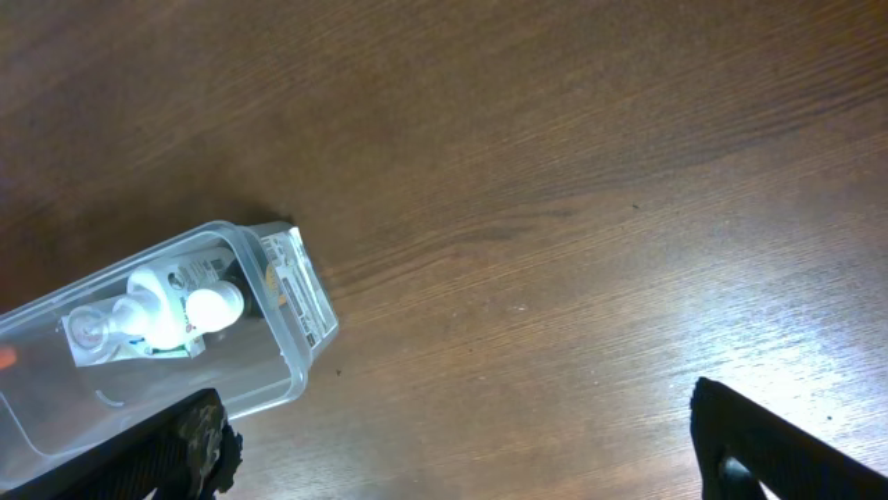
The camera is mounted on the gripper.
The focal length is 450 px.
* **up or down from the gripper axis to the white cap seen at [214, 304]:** down
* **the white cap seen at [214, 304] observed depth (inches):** 11
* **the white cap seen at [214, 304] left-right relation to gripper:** left
